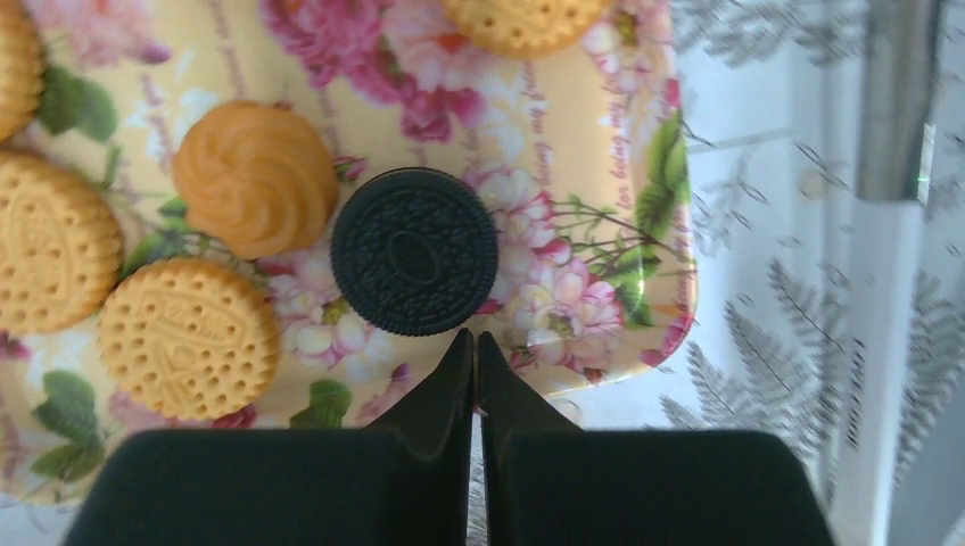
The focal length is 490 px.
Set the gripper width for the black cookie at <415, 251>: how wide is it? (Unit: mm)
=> 43 millimeters.
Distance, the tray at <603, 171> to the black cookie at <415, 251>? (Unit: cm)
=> 5.9 centimeters.
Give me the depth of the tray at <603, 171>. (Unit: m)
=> 0.142 meters.
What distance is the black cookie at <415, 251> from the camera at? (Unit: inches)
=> 5.1 inches.
